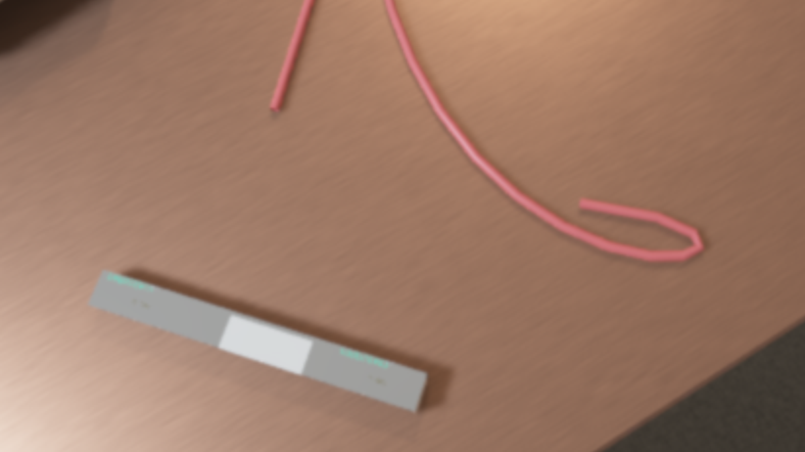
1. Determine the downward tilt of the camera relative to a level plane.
75 deg
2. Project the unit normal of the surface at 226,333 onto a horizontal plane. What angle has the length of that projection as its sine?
0 deg
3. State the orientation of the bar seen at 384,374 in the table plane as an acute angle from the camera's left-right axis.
19 deg
